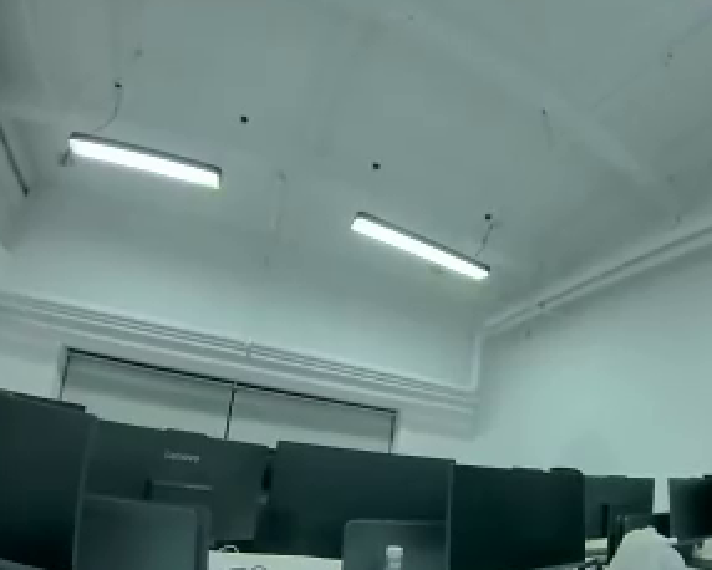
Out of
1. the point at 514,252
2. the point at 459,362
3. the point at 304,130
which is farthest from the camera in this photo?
the point at 459,362

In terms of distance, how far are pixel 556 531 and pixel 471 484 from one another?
0.349 metres

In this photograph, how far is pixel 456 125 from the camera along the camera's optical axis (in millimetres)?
2625

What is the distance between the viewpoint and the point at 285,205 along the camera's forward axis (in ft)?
11.772

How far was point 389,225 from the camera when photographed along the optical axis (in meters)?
2.878

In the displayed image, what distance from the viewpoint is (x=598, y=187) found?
2.547 m

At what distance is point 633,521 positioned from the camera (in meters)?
1.050

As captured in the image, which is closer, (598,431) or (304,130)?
(598,431)

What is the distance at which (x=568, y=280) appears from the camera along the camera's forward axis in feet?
9.516

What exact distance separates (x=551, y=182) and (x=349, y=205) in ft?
5.434

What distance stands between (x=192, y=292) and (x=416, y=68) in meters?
2.551

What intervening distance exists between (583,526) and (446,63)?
2.572 meters

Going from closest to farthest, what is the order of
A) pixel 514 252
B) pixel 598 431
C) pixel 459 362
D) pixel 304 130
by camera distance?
pixel 598 431, pixel 304 130, pixel 514 252, pixel 459 362

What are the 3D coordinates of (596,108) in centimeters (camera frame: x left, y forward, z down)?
(-137.5, 209.6, -122.9)

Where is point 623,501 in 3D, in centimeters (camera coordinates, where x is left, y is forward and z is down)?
(-123.8, 127.2, 100.6)

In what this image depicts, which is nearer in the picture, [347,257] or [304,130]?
[304,130]

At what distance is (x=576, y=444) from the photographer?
241.8 cm

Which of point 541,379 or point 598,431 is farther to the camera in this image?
point 541,379

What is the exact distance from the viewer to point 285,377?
3524 millimetres

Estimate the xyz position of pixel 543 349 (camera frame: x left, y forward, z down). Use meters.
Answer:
(-1.737, 3.230, 0.552)

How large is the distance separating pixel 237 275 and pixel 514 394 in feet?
9.465

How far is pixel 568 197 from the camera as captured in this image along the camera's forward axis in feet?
9.030

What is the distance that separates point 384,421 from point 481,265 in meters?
2.084
